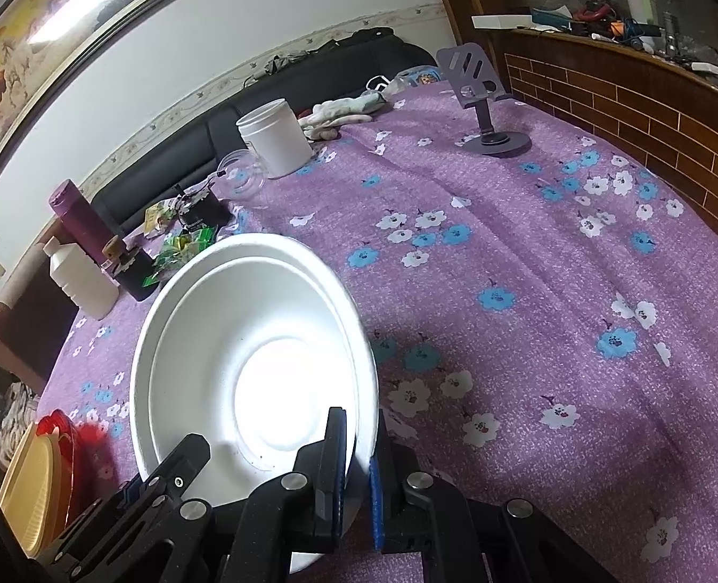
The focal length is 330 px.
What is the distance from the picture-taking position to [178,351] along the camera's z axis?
0.170m

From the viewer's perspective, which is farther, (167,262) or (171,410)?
(167,262)

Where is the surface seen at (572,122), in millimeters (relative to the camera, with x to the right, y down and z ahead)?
(676, -568, 786)

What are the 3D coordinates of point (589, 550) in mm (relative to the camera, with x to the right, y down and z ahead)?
(108, 112, 84)

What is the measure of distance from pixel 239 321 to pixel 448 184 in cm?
24.0

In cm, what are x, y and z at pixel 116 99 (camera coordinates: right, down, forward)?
(-123.6, -106.6, 114.6)

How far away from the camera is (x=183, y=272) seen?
0.517 feet

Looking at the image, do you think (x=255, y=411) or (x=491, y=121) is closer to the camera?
(x=255, y=411)

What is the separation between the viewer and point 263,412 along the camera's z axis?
16.9 centimetres

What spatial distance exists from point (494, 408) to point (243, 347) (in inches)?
5.72

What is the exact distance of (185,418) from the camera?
164 millimetres

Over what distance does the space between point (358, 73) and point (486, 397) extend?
1510 mm

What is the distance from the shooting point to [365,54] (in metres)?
1.213

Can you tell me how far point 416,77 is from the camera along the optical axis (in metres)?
0.987

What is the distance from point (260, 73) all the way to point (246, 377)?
1.671 m

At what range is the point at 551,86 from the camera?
789 mm

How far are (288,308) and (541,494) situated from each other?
157 mm

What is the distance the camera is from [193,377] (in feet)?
0.570

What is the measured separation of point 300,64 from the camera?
1239 mm

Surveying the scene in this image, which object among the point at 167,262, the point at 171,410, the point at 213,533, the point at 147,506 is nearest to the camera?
the point at 213,533

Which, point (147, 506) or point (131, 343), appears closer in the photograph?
point (147, 506)

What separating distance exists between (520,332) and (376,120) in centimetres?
43.4

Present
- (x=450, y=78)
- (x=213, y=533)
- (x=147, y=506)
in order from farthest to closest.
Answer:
1. (x=450, y=78)
2. (x=147, y=506)
3. (x=213, y=533)
